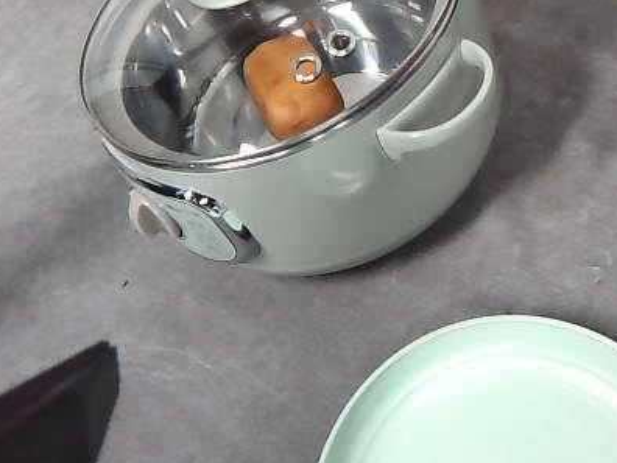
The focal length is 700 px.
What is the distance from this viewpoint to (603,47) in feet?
1.564

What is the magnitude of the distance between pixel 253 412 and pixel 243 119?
0.203 m

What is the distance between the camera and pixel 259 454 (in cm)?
42.2

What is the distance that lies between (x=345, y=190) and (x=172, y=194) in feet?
0.314

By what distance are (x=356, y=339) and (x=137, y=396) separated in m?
0.149

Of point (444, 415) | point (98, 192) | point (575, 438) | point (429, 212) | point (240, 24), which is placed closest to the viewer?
point (575, 438)

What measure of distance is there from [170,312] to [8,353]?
0.129 metres

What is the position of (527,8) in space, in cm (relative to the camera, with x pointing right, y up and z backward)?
(16.8, 17.2, -52.4)

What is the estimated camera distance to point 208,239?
0.415m

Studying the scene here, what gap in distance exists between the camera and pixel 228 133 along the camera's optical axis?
1.659 feet

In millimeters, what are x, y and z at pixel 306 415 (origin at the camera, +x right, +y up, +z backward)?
(-1, -108, -423)

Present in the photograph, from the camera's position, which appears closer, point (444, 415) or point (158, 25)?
point (444, 415)

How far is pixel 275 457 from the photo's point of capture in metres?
0.417

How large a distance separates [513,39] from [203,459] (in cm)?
36.0

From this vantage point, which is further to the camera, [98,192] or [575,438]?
[98,192]

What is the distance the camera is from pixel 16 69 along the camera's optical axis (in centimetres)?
74.1

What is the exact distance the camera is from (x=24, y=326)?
54.7 cm

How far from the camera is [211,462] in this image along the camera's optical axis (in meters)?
0.431

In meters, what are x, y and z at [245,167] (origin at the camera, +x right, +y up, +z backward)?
(-0.032, 0.032, -0.359)

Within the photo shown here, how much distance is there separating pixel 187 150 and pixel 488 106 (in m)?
0.211

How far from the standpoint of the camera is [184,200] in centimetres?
39.1

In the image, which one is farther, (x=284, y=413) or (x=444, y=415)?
(x=284, y=413)

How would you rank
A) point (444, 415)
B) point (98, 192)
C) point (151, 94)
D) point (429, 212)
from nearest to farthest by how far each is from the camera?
point (444, 415) < point (429, 212) < point (151, 94) < point (98, 192)
